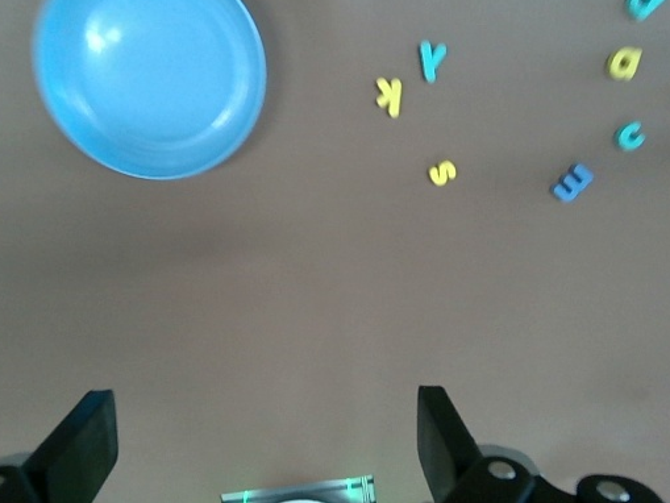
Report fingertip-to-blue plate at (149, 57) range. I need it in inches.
14.8 inches.
